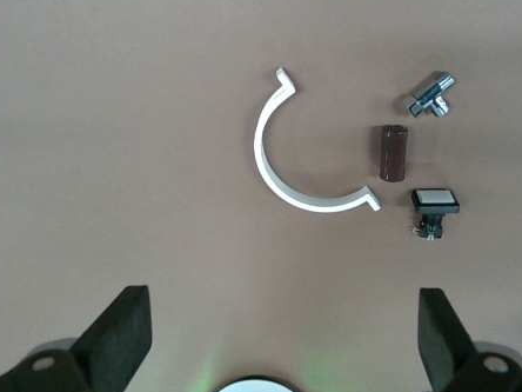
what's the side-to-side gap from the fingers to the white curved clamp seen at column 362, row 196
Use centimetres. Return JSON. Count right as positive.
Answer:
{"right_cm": 6.9}
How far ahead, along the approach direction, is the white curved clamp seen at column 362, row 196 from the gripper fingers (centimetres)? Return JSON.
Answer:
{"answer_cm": 37.5}
